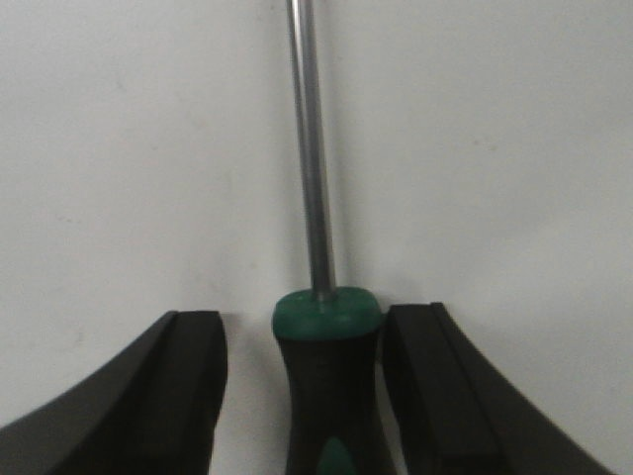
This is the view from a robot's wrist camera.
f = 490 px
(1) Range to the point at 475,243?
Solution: 11.9 cm
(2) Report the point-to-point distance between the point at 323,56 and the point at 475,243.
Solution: 5.8 cm
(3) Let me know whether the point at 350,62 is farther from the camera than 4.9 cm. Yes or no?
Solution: yes
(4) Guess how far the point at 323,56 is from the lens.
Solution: 11.5 cm
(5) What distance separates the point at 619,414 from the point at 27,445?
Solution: 13.0 cm
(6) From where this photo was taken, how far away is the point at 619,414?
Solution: 12.2 cm
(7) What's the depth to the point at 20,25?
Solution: 11.9 cm
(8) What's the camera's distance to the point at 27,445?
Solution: 6.6 cm
